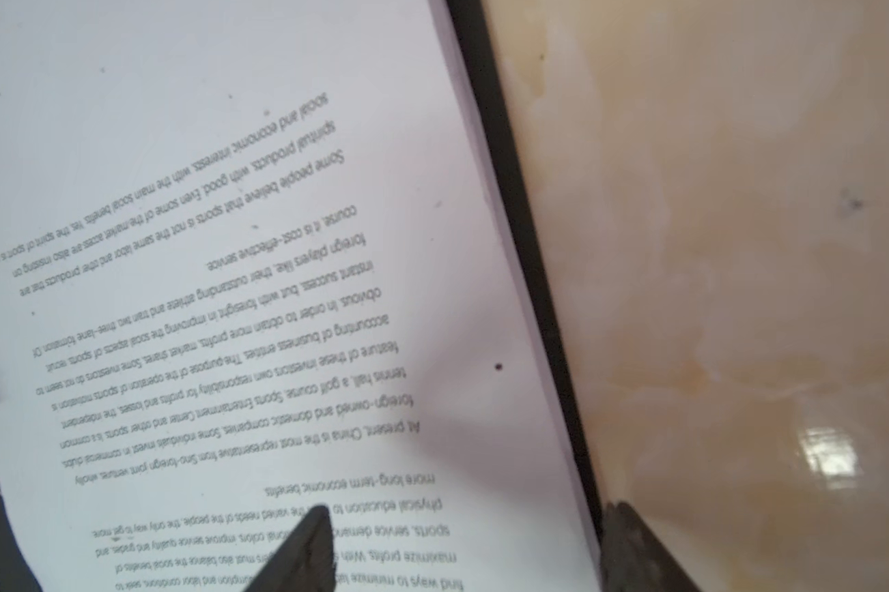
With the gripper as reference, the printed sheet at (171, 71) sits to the left.
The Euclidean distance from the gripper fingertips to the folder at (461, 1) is 0.105 meters.
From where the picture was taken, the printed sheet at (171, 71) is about 0.123 meters away.
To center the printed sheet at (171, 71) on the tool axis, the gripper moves 0.078 meters left and 0.076 meters up.
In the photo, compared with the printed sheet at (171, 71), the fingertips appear lower.
